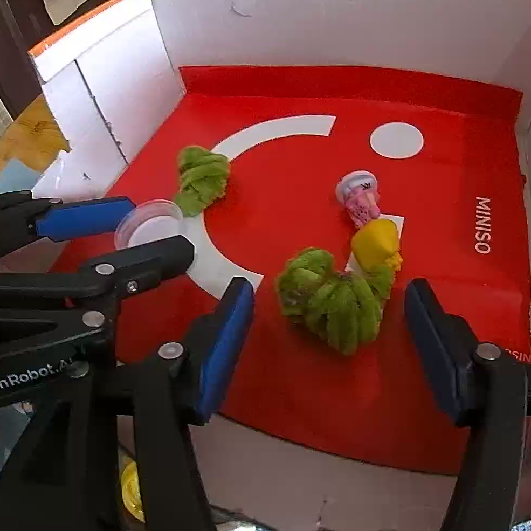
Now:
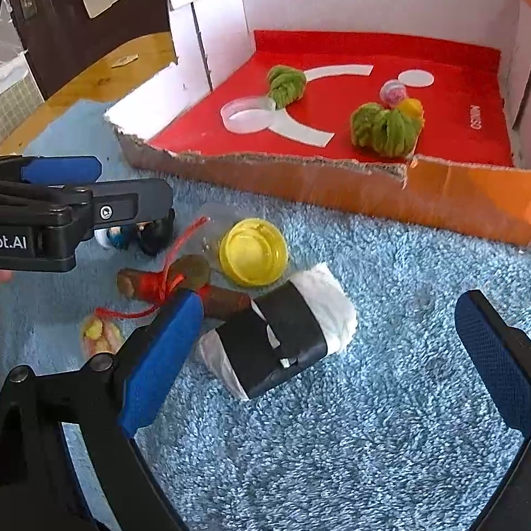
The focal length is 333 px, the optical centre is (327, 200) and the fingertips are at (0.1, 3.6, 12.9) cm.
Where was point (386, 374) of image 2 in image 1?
out of view
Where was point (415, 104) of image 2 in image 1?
[387, 234]
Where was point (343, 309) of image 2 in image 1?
out of view
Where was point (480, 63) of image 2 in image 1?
[492, 112]
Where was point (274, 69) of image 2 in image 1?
[184, 153]
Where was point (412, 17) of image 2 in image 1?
[396, 40]
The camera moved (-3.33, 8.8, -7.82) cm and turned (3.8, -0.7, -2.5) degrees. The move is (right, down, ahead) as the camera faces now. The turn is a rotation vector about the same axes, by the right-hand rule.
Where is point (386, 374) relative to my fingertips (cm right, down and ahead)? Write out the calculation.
In image 1: out of view, so can't triangulate
Depth by eye ≈ 11.7 cm
Right of the camera ≈ 2.3 cm
Down from the camera ≈ 6.9 cm
Offset = (right, down, depth) − fingertips = (2.3, 6.9, 11.7) − (0.1, 3.6, 12.9) = (2.2, 3.3, -1.2) cm
Between the fingers? no
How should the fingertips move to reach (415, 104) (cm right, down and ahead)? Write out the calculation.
In image 1: (387, 234)
Lens distortion: small
Without the rotation = (387, 234) rotated by (-3.8, 0.7, 2.5) degrees = (390, 259)
Disparity in y = 259 − 104 = 155 px
Pixels from centre = 259 − 200 = 59 px
Depth = (focal length × move down − pixels from centre × move ahead) ÷ disparity = (333 × 8.8 − 59 × (-7.82)) ÷ 155 = (2930.4 − (-461.38)) ÷ 155 = 3391.78 ÷ 155 = 21.9 cm
Right of the camera ≈ 6.2 cm
Down from the camera ≈ -6.7 cm
Offset = (right, down, depth) − fingertips = (6.2, -6.7, 21.9) − (0.1, 3.6, 12.9) = (6.1, -10.3, 9.0) cm
Between the fingers? no
